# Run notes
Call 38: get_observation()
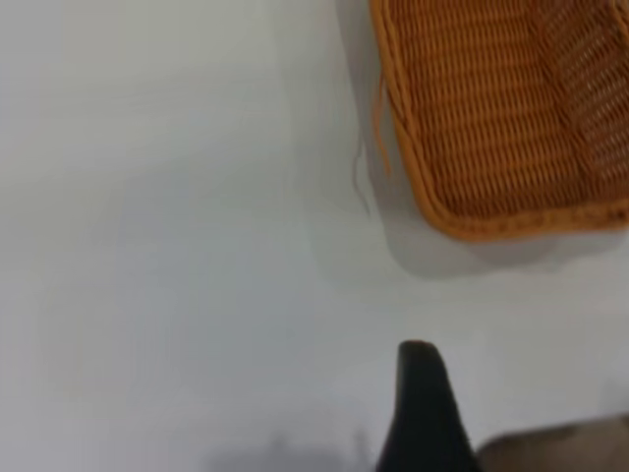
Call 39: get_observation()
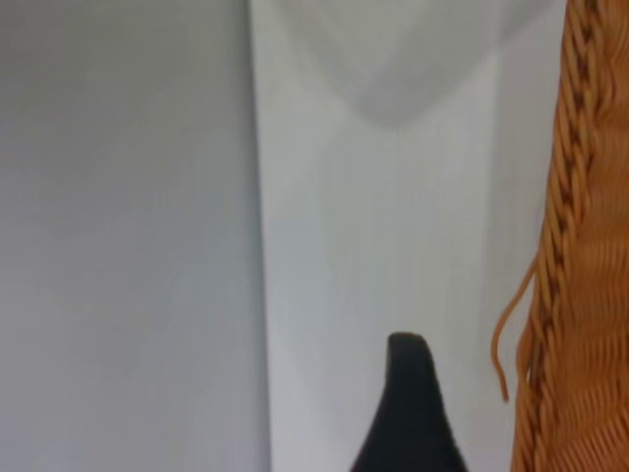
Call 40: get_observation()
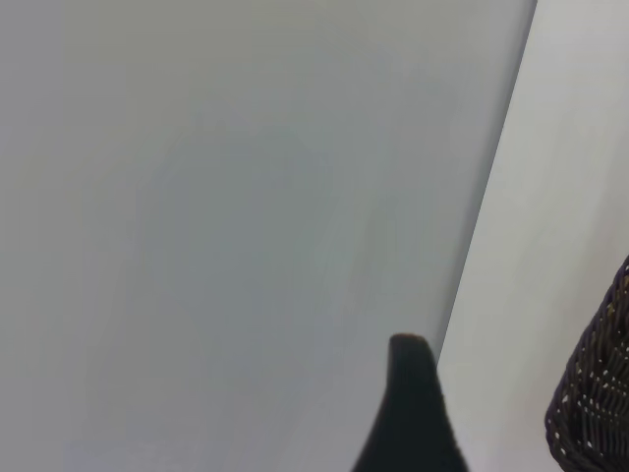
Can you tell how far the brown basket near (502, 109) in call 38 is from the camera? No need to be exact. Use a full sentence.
The brown basket near (502, 109) in call 38 appears at a camera distance of 54 cm.
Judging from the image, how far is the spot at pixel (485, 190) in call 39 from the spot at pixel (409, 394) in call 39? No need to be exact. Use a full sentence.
The distance separating the spot at pixel (485, 190) in call 39 and the spot at pixel (409, 394) in call 39 is roughly 28 cm.
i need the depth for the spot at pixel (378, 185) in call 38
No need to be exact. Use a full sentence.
Relative to the camera, the spot at pixel (378, 185) in call 38 sits at a depth of 52 cm.
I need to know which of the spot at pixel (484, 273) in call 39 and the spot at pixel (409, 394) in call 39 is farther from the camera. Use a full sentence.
Measured from the camera, the farther of the spot at pixel (484, 273) in call 39 and the spot at pixel (409, 394) in call 39 is the spot at pixel (484, 273) in call 39.
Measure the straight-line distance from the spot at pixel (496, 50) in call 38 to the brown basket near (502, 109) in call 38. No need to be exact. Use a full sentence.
Measured point to point, the spot at pixel (496, 50) in call 38 and the brown basket near (502, 109) in call 38 are 6 cm apart.
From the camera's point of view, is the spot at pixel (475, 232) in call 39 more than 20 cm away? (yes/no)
Yes
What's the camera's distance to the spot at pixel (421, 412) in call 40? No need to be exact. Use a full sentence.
The spot at pixel (421, 412) in call 40 is at a depth of 10 cm.
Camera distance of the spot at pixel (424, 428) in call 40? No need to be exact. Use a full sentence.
The camera's distance to the spot at pixel (424, 428) in call 40 comes out to 9 cm.
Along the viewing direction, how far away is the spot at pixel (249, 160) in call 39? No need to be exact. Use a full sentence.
The distance between the lens and the spot at pixel (249, 160) in call 39 is 50 cm.
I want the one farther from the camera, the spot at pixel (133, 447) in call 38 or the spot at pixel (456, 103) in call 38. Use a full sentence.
Depth comparison of the spot at pixel (133, 447) in call 38 and the spot at pixel (456, 103) in call 38: the farther is the spot at pixel (456, 103) in call 38.
